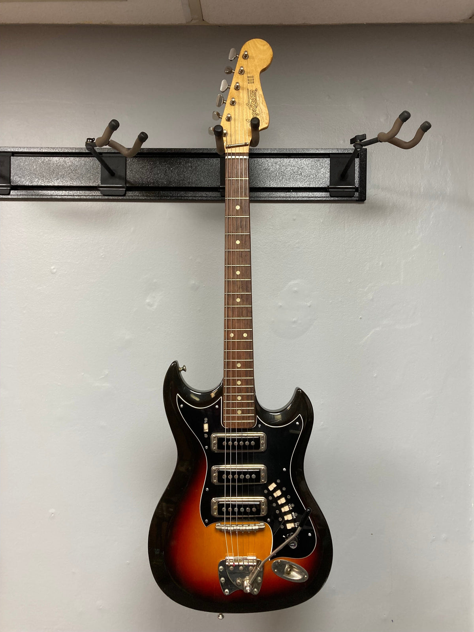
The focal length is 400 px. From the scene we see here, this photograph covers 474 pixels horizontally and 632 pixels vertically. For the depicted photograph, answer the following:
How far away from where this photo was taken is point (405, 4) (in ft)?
3.34

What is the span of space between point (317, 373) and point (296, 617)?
25.7 inches

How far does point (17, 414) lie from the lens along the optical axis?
1086 millimetres

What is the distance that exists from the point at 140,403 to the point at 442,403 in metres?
0.82

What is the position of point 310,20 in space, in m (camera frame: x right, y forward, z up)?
(0.20, 1.07, 0.79)

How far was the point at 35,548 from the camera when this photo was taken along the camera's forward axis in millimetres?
1071

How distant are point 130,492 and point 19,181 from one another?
2.93 ft

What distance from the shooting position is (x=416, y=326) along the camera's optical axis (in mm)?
1095

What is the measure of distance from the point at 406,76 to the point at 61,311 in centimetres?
115

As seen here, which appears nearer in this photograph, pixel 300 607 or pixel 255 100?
pixel 255 100

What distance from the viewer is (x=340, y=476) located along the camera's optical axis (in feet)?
3.55

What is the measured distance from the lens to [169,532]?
0.86 metres

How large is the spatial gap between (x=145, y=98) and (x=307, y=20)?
0.48 meters

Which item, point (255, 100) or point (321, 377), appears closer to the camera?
point (255, 100)

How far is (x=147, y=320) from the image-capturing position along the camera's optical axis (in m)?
1.09

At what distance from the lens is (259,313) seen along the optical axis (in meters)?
1.09

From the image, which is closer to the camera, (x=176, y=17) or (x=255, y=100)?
(x=255, y=100)

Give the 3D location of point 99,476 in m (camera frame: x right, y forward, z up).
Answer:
(-0.37, 1.08, -0.44)

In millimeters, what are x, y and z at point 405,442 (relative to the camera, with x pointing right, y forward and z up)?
(459, 1089, -347)

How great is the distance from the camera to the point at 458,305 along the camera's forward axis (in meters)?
1.10

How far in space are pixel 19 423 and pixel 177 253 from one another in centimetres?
63
